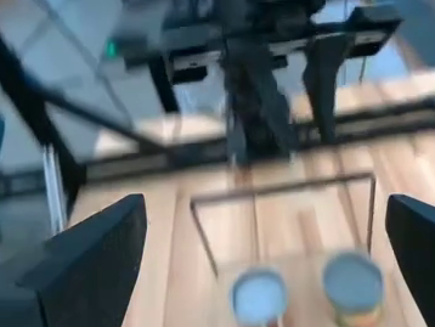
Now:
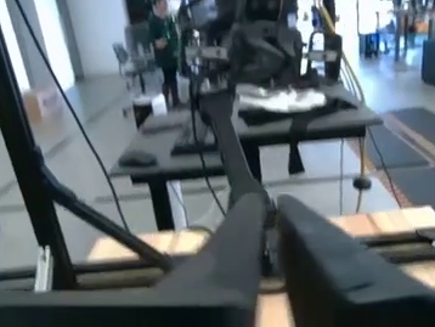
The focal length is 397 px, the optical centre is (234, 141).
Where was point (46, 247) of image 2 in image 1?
[50, 145]
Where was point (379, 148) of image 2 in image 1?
[388, 0]
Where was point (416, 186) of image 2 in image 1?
[424, 38]
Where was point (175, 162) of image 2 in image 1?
[168, 38]
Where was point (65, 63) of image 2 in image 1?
out of view
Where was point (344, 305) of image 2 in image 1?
on the gripper
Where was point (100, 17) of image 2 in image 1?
out of view
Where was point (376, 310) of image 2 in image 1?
on the gripper
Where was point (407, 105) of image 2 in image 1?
out of view
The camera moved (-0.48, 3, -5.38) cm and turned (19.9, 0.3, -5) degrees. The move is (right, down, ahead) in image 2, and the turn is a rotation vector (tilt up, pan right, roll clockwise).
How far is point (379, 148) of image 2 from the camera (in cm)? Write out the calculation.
Same point in image 1: (388, 0)
Lens distortion: small
Without the rotation = (388, 0) rotated by (-19.9, -0.3, 5) degrees = (383, 156)
Shift in y = 156 − 148 = 8 px, too small to triangulate
Depth ≈ 346.5 cm
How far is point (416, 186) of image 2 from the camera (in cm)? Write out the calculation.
Same point in image 1: (424, 38)
Lens distortion: small
Without the rotation = (424, 38) rotated by (-19.9, -0.3, 5) degrees = (420, 195)
Shift in y = 195 − 186 = 9 px, too small to triangulate
Depth ≈ 276.5 cm
